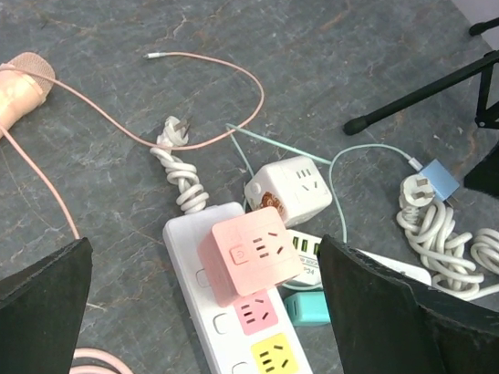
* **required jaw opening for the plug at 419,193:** 3.5 centimeters
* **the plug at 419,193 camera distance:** 42.2 centimeters
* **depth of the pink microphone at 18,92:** 36.9 centimeters
